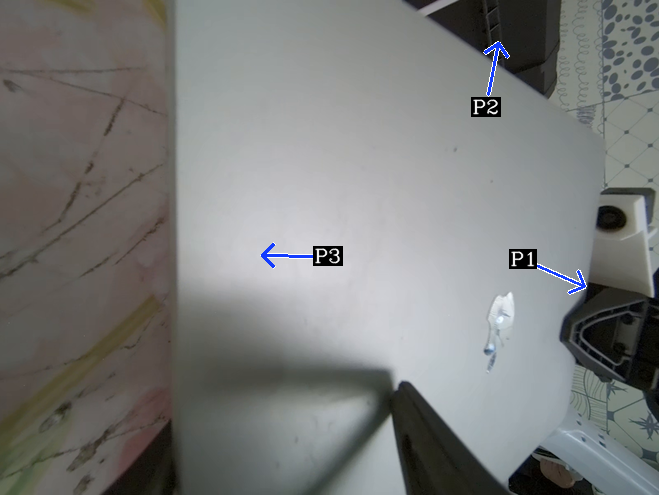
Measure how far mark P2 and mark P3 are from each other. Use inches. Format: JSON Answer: {"estimate_in": 21.2}
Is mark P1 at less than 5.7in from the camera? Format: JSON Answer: {"estimate": false}
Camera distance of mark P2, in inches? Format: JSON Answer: {"estimate_in": 17.0}
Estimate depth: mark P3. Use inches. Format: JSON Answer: {"estimate_in": 2.4}
